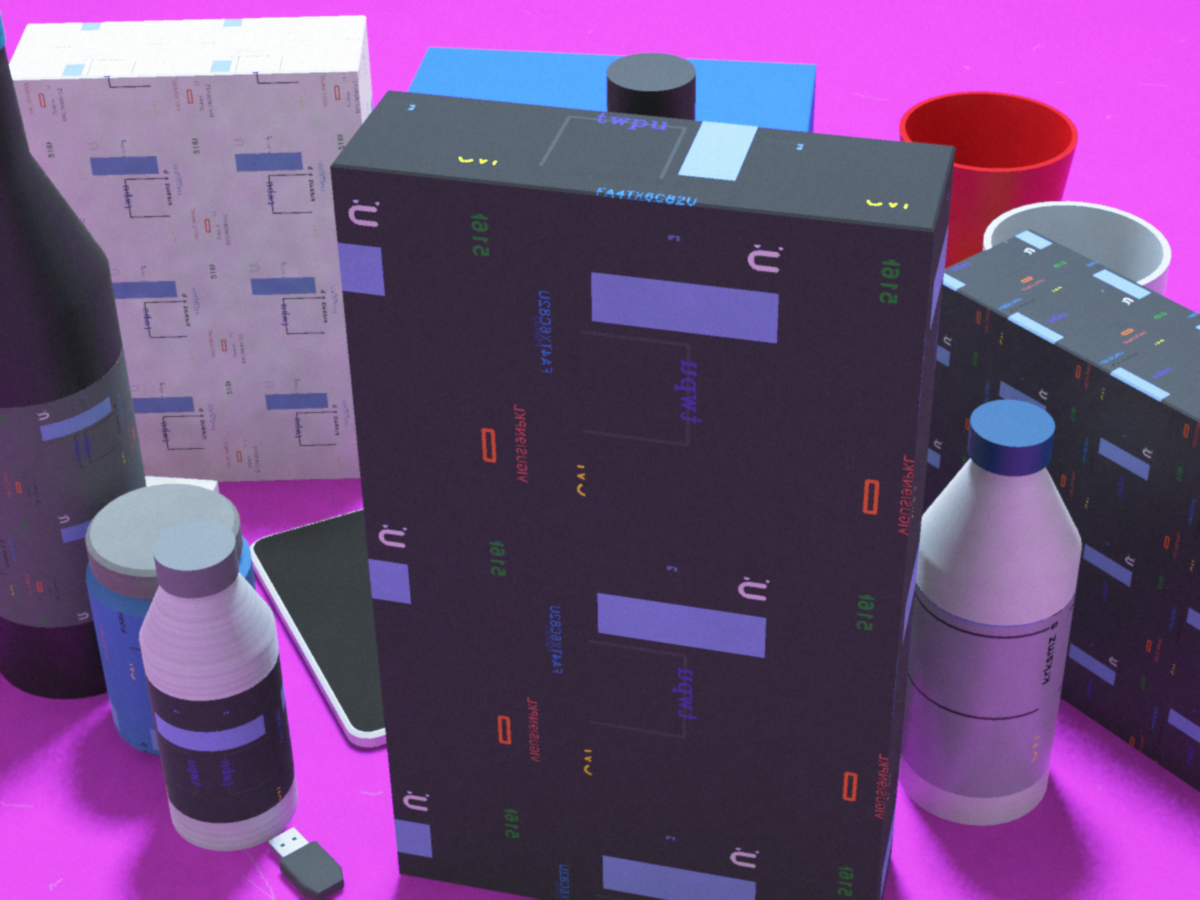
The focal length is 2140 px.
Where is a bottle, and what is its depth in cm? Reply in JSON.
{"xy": [217, 693], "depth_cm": 79.2}
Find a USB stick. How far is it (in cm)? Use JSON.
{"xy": [307, 865], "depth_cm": 82.2}
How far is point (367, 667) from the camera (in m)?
0.91
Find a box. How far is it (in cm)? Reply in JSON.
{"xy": [640, 490], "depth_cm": 69.1}
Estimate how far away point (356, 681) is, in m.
0.91
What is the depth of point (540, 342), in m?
0.67
